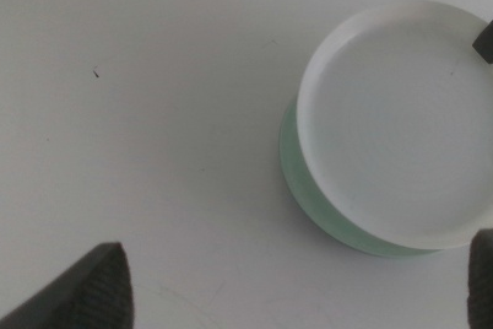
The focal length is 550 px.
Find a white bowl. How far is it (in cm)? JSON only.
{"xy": [415, 130], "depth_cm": 41.5}
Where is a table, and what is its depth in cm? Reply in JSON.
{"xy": [79, 101], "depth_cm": 49.4}
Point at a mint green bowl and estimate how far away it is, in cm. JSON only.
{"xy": [317, 205], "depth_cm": 42.3}
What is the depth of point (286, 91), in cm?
51.4
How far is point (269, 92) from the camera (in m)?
0.512
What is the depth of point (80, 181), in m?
0.459
